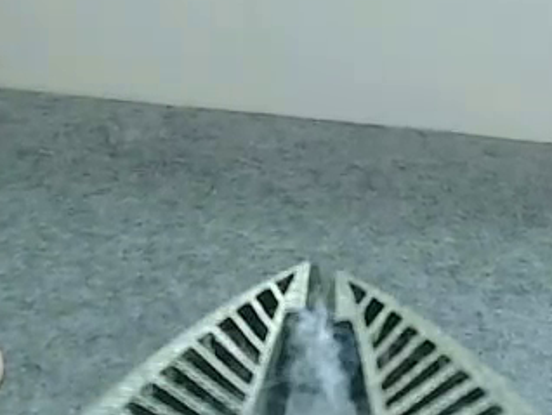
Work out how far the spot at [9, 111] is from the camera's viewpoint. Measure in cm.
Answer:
45.6 centimeters from the camera.
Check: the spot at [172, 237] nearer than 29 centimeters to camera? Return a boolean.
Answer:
false
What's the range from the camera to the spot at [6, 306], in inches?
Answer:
That's 12.8 inches.
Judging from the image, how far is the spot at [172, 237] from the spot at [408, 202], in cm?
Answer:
That's roughly 12.4 centimeters.
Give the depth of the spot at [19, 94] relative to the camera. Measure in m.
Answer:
Its depth is about 0.475 meters.
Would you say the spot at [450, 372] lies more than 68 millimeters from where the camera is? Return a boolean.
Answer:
true
